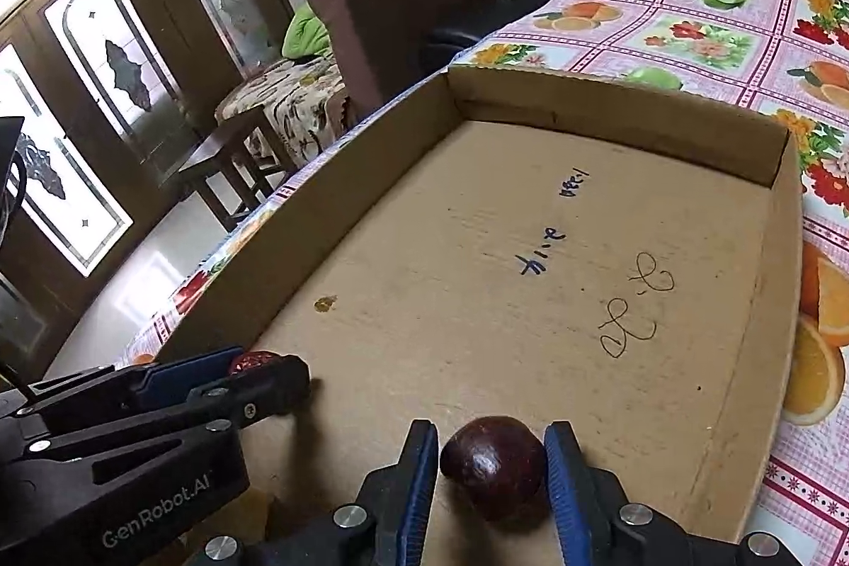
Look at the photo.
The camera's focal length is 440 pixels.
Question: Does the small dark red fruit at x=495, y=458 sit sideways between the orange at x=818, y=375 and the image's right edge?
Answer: no

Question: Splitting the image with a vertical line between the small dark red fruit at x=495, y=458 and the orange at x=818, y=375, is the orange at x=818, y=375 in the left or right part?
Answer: right

